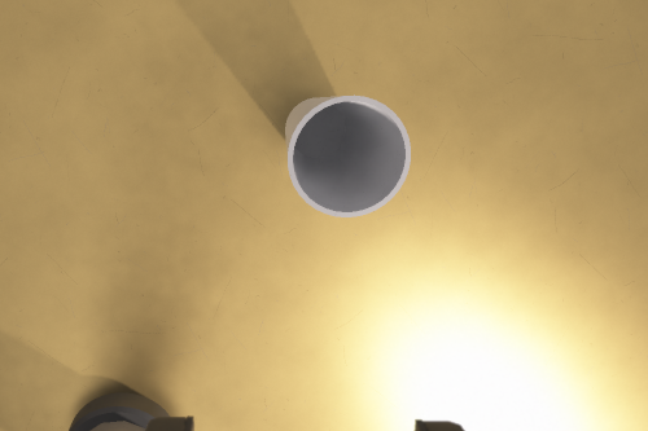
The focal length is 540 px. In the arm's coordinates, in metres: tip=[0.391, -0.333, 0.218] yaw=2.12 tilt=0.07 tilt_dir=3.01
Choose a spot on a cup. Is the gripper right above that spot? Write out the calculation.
Cup: pixel (346, 154)
Going straight down, the gripper lands at: (246, 143)
Gap right in the image ≈ 0.069 m
Gap up in the image ≈ -0.004 m
Image right, in the arm's axes = (cos(yaw), sin(yaw)) = (cos(2.12), sin(2.12)) = (-0.522, 0.853)
Image up, in the arm's axes = (-sin(yaw), cos(yaw)) = (-0.853, -0.522)
Move = gap right × image right + gap up × image up = 0.069 × (-0.522, 0.853) + (-0.004) × (-0.853, -0.522) = (-0.033, 0.061) m
Target = tip + move = (0.391, -0.333) + (-0.033, 0.061) = (0.358, -0.272) m
Length of the move = √((-0.033)² + 0.061²) = 0.069 m
Lined up (within 0.02 m)? 0.069 ≥ 0.02, so no
